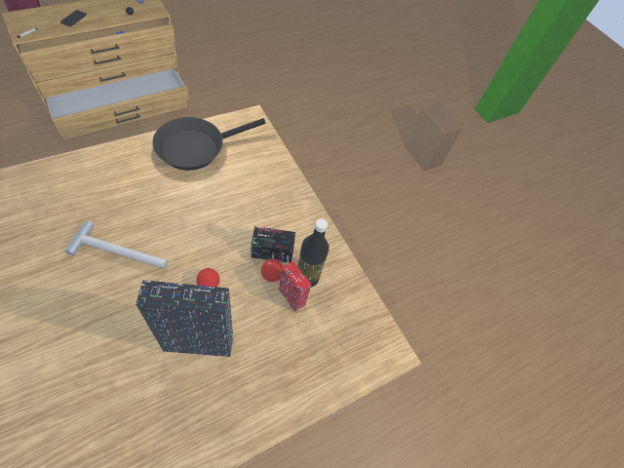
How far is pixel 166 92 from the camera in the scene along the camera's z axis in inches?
103.95

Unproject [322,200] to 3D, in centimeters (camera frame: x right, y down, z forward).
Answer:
(6.5, -21.2, 263.9)

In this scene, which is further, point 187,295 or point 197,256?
point 197,256

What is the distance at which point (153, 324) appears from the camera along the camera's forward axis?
3.110ft

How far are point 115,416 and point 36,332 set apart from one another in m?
0.32

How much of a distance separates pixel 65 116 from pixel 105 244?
5.246 ft

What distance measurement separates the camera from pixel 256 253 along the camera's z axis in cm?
129.0

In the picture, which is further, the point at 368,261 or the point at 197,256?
the point at 368,261

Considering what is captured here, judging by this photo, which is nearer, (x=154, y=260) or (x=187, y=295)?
(x=187, y=295)

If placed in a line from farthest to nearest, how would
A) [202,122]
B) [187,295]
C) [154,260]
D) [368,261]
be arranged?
[368,261], [202,122], [154,260], [187,295]

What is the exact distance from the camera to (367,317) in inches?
49.57

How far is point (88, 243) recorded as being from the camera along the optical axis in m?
1.25

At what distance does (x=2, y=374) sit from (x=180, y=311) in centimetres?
56.5

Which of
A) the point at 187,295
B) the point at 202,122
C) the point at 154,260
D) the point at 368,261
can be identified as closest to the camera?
the point at 187,295

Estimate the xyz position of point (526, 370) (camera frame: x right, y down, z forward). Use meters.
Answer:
(1.141, 0.722, 2.221)

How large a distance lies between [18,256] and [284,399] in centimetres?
87.1

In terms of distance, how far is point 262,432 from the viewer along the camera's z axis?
105.7 cm

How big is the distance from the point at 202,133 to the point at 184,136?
6.5cm

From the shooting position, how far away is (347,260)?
135.4 cm

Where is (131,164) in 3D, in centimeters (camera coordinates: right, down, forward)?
(-62.4, -24.0, 144.4)

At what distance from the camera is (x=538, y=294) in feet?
8.13

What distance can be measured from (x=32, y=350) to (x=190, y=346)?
41.3 cm

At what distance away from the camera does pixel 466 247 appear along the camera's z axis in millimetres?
2593
